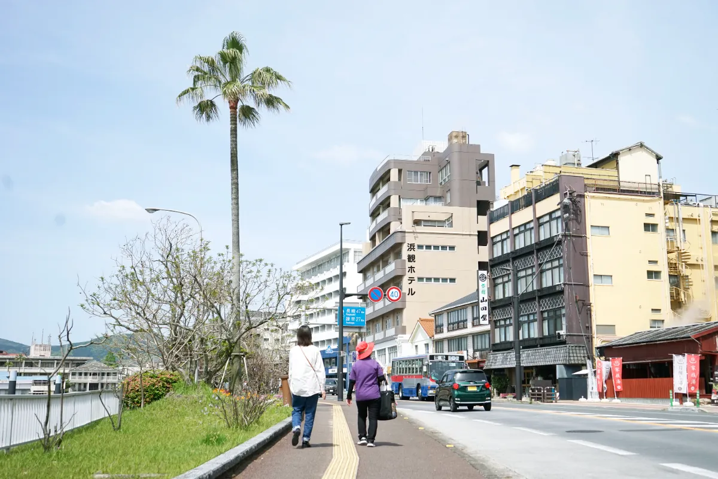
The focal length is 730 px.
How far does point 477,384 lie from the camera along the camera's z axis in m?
28.3

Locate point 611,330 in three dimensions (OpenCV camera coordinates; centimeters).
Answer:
(1699, 611, 4891)

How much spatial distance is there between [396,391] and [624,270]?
730 inches

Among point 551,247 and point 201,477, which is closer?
point 201,477

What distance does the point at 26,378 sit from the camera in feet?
249

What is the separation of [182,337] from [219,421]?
10148 mm

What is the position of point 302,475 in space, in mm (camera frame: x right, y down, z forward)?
(-626, 2605, 8031)

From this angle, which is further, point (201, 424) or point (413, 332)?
point (413, 332)

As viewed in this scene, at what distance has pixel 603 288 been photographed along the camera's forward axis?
49.2m

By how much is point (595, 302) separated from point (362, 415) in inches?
1587

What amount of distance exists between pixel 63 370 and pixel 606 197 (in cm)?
4474

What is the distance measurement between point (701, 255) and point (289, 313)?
38.3m

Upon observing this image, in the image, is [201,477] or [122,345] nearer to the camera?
[201,477]

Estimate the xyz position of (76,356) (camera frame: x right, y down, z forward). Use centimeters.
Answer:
(-891, 369, 2288)

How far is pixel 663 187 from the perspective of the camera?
54812 millimetres

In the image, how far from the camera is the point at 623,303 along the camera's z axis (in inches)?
1941

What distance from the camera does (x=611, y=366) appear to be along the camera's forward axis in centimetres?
4409

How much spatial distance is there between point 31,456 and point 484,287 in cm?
5190

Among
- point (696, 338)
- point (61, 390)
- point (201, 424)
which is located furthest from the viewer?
point (696, 338)

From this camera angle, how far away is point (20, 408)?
1081 centimetres

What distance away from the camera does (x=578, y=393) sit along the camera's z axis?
47.5 metres

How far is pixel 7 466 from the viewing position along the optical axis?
8180 millimetres

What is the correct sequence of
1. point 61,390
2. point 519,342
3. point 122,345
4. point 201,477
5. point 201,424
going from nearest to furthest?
point 201,477, point 61,390, point 201,424, point 122,345, point 519,342
